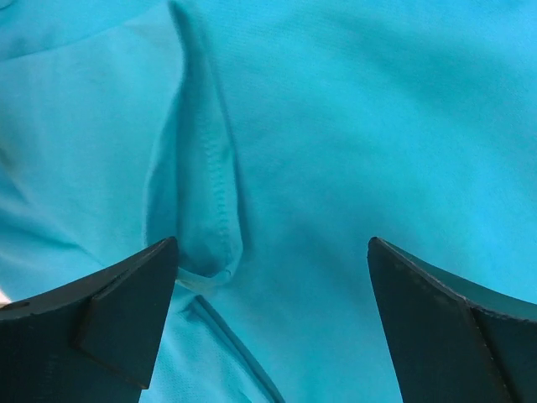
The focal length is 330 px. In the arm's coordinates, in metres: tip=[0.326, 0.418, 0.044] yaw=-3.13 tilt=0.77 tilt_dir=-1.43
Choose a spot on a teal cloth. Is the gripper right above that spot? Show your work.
Teal cloth: at (278, 133)
Going straight down, the gripper lands at: (278, 234)
Error right in the picture ≈ 0.001 m
Error up in the picture ≈ 0.052 m
Picture right, in the arm's axes = (cos(yaw), sin(yaw)) = (cos(-3.13), sin(-3.13)) = (-1.000, -0.012)
Picture up, in the arm's axes = (-sin(yaw), cos(yaw)) = (0.012, -1.000)
Move = error right × picture right + error up × picture up = 0.001 × (-1.000, -0.012) + 0.052 × (0.012, -1.000) = (0.000, -0.052) m
New position = tip + move = (0.326, 0.418) + (0.000, -0.052) = (0.326, 0.366) m
Distance to move = √(0.000² + (-0.052)²) = 0.052 m
Lined up (within 0.02 m)? 0.052 ≥ 0.02, so no
